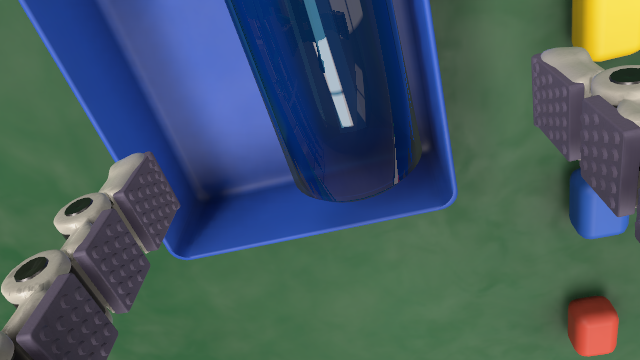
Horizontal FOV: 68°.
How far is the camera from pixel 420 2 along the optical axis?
196mm

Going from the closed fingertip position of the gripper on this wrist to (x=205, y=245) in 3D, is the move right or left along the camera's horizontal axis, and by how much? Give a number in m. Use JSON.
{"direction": "left", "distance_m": 0.071}

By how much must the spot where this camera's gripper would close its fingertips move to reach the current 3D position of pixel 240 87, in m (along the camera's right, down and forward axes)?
(-0.051, -0.039, 0.122)

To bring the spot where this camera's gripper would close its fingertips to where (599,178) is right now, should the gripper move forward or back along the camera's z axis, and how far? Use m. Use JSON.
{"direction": "back", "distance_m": 0.041}

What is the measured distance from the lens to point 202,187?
1.016ft

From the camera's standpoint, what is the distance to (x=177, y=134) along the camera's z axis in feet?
0.947

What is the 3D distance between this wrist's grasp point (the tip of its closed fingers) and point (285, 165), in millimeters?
153

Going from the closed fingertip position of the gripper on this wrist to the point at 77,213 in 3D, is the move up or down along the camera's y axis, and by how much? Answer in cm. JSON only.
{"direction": "down", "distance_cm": 2.2}

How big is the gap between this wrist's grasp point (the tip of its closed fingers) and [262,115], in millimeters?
139

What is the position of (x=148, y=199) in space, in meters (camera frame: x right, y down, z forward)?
(-0.051, 0.006, 0.143)

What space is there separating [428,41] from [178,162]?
0.559 feet

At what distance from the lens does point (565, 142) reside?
12.4cm

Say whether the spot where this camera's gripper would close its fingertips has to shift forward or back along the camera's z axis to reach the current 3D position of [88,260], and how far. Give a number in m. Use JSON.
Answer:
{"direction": "back", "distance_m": 0.035}

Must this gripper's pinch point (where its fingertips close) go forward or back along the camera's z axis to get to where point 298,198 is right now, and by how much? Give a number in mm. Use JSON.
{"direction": "forward", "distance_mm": 137}

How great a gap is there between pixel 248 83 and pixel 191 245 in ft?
0.323

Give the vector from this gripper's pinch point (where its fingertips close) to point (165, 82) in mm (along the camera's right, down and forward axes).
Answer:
(-93, -42, 121)

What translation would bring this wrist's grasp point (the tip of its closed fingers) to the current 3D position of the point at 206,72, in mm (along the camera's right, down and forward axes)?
(-69, -46, 118)

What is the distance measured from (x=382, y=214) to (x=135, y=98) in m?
0.148

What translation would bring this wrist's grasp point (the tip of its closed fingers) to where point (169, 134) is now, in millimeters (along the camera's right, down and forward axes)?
(-96, -14, 139)

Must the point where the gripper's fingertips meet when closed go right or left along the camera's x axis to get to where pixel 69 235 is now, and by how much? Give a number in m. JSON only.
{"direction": "left", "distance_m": 0.072}
